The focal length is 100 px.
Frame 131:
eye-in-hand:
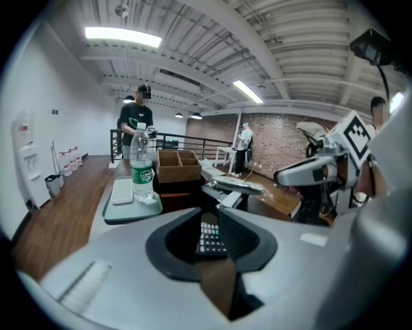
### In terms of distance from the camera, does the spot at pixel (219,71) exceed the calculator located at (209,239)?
Yes.

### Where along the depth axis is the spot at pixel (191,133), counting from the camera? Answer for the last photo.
It's roughly 649 cm from the lens.

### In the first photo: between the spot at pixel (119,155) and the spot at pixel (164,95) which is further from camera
The spot at pixel (164,95), by depth.

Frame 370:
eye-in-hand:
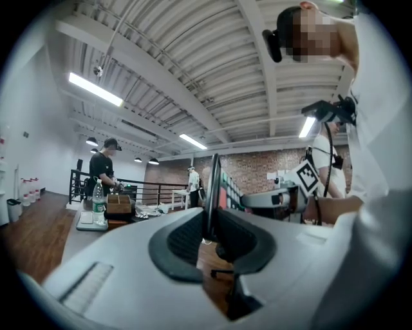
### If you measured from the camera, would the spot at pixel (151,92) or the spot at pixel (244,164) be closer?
The spot at pixel (151,92) is nearer.

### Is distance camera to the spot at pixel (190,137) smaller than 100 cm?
No.

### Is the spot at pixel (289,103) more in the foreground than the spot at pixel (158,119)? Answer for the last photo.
Yes.

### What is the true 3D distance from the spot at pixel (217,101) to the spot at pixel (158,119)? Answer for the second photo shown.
About 195 cm.

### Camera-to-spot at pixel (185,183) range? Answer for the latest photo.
Close to 462 cm.

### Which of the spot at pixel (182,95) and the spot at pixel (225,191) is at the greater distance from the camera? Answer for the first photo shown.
the spot at pixel (182,95)

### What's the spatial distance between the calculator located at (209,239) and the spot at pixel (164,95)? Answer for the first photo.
They're about 591 cm apart.

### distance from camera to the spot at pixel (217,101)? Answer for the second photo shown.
207 cm, roughly.

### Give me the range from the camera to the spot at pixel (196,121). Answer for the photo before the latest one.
615 cm.

